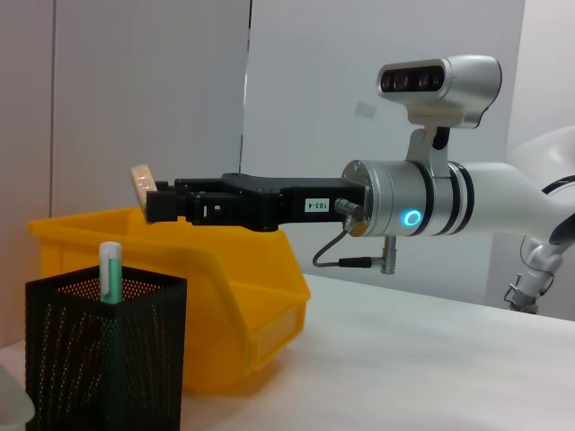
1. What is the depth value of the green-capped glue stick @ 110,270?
15.0 in
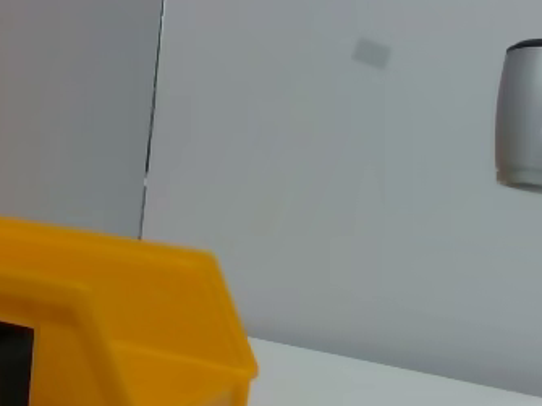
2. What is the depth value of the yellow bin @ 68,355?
16.9 in
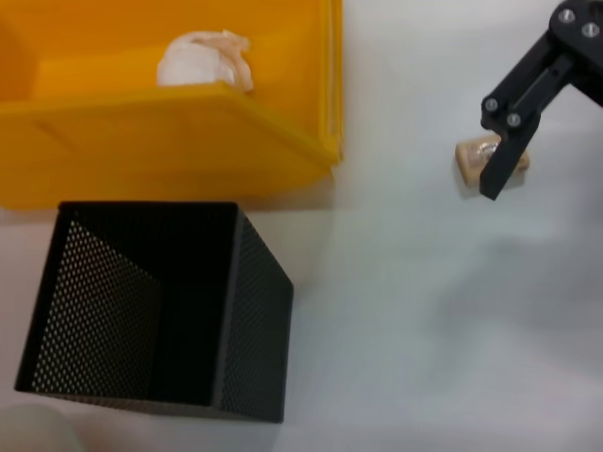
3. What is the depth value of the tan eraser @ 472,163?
12.0 in
